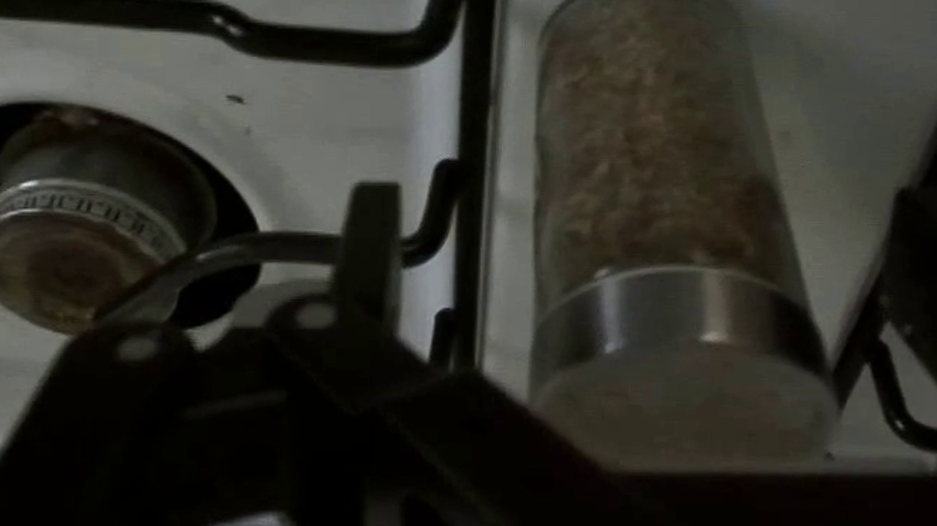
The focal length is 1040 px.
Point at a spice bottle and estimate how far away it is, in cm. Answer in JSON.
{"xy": [681, 366], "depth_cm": 14.3}
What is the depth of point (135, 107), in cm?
27.6
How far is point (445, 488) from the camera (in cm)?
8.5
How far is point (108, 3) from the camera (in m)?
0.20
